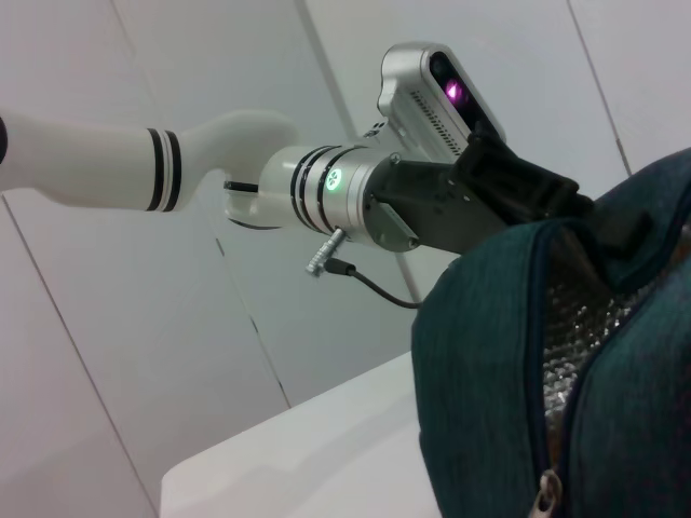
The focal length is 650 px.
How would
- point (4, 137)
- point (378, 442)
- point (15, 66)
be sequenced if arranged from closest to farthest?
1. point (4, 137)
2. point (378, 442)
3. point (15, 66)

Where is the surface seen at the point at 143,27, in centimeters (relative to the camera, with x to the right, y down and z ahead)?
(-41.6, -46.4, 131.1)

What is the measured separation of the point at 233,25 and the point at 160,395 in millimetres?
771

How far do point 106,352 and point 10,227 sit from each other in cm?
30.9

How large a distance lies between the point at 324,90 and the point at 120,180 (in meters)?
0.99

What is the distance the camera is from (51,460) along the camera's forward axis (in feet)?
4.43

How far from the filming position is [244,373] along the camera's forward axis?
1375 mm

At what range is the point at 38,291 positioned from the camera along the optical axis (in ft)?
4.32

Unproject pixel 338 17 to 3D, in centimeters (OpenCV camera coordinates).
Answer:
(-2.5, -42.4, 114.7)

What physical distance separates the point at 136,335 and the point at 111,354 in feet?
0.21

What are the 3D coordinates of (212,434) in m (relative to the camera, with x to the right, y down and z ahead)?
(-0.295, 0.365, 1.380)

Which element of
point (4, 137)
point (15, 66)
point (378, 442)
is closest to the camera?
point (4, 137)

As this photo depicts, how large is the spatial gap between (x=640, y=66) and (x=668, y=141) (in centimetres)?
7.2

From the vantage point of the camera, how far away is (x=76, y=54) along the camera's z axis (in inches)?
51.17

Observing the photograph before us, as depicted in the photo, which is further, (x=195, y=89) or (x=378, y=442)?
(x=195, y=89)

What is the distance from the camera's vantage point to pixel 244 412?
138.2 centimetres

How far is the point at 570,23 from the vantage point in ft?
2.08

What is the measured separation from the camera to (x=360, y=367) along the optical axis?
1400 mm

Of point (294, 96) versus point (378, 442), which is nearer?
point (378, 442)

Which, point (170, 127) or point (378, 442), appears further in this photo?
point (170, 127)

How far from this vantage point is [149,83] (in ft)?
4.32

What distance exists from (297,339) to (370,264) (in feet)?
0.73

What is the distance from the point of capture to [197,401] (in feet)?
4.50
